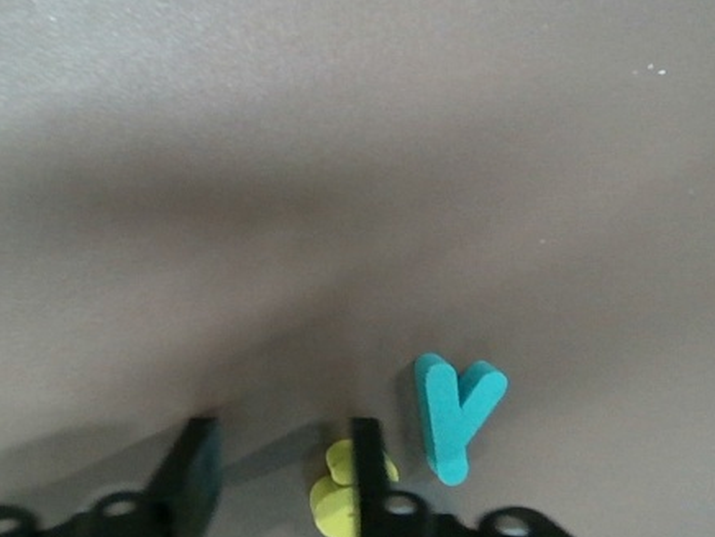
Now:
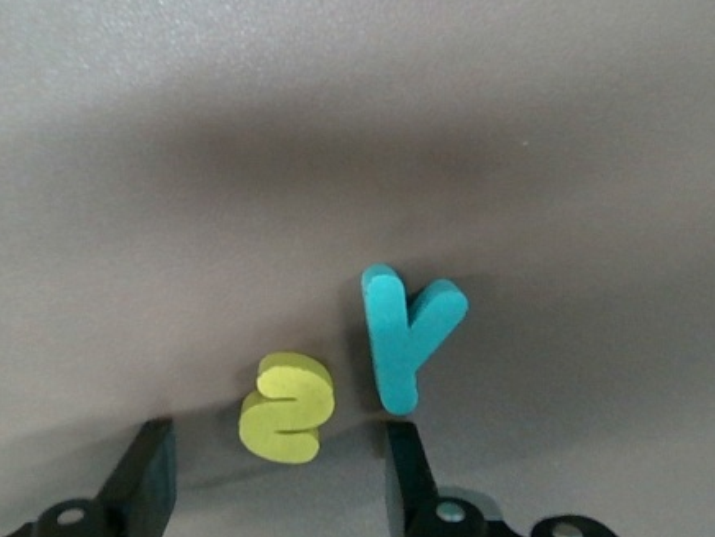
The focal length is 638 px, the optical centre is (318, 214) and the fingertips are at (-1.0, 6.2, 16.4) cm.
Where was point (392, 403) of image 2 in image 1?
[448, 475]
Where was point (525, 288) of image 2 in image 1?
[547, 362]
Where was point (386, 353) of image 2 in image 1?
[442, 432]
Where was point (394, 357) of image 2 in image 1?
[449, 435]
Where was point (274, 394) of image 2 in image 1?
[348, 481]
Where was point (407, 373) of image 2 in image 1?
[459, 448]
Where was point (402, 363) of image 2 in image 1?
[456, 440]
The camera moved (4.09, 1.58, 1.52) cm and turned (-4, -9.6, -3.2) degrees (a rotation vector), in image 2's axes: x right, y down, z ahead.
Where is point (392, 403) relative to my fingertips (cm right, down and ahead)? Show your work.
Match in image 1: (448, 475)
Lens distortion: small
Corrected for the turn = (448, 475) rotated by (4, 9.6, 3.2) degrees = (545, 445)
Disparity in x = 545 − 392 = 153 px
Pixels from centre = 545 − 318 = 227 px
Depth = (focal length × move right − pixels from centre × move ahead) / disparity = (638 × 4.09 − 227 × 1.52) / 153 = (2609.42 − 345.04) / 153 = 2264.38 / 153 = 14.8 cm
Right of the camera = (x − centre x) × depth / focal length = (392 − 318) × 14.8 / 638 = 1.7 cm
Down from the camera = (y − centre y) × depth / focal length = (403 − 214) × 14.8 / 638 = 4.4 cm
From the fingertips = (right, down, depth) − fingertips = (1.7, 4.4, 14.8) − (-1.0, 6.2, 16.4) = (2.7, -1.8, -1.6) cm
Would closing now pinch that exact spot? no
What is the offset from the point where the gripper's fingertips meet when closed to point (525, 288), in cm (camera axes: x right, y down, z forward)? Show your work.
Match in image 1: (547, 362)
Lens distortion: small
Corrected for the turn = (547, 362) rotated by (4, 9.6, 3.2) degrees = (664, 342)
Disparity in x = 664 − 525 = 139 px
Pixels from centre = 664 − 318 = 346 px
Depth = (focal length × move right − pixels from centre × move ahead) / disparity = (638 × 4.09 − 346 × 1.52) / 139 = (2609.42 − 525.92) / 139 = 2083.5 / 139 = 15.0 cm
Right of the camera = (x − centre x) × depth / focal length = (525 − 318) × 15.0 / 638 = 4.9 cm
Down from the camera = (y − centre y) × depth / focal length = (288 − 214) × 15.0 / 638 = 1.7 cm
From the fingertips = (right, down, depth) − fingertips = (4.9, 1.7, 15.0) − (-1.0, 6.2, 16.4) = (5.9, -4.5, -1.4) cm
Would closing now pinch that exact spot? no
